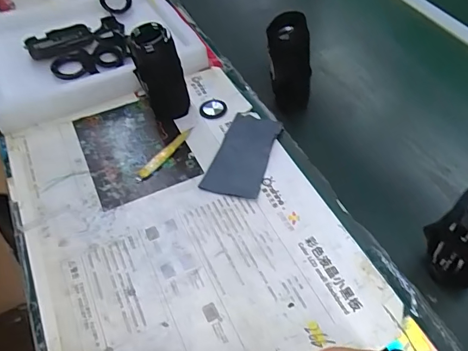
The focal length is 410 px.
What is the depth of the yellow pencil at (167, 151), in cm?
60.8
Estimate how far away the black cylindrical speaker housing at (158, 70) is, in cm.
62.0
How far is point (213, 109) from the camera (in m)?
0.680
